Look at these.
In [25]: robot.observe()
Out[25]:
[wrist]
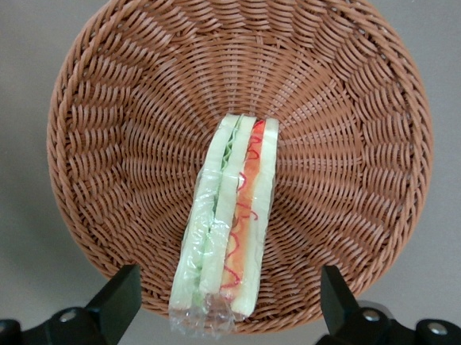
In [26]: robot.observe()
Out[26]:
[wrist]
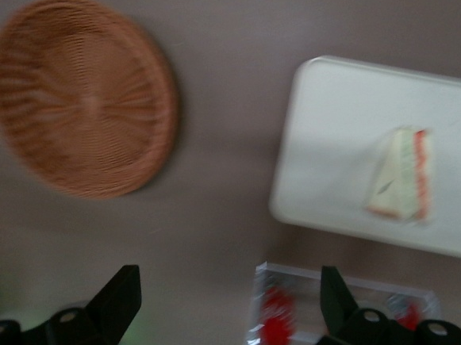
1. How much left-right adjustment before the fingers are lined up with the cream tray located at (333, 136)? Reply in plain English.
Best guess: 13.4 centimeters to the right.
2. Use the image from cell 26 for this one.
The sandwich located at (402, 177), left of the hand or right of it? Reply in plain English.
My answer: right.
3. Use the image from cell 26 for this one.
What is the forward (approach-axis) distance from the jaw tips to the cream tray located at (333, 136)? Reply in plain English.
Looks like 32.7 centimeters.
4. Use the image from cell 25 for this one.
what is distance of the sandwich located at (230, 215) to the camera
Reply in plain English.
Approximately 19.7 centimeters.
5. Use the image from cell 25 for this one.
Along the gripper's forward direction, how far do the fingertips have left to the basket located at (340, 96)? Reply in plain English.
Roughly 11.2 centimeters ahead of the tips.
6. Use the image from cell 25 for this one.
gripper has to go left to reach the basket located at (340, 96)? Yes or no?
no
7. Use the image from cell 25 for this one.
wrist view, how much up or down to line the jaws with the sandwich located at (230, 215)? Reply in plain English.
Nudge it 1.8 centimeters up.
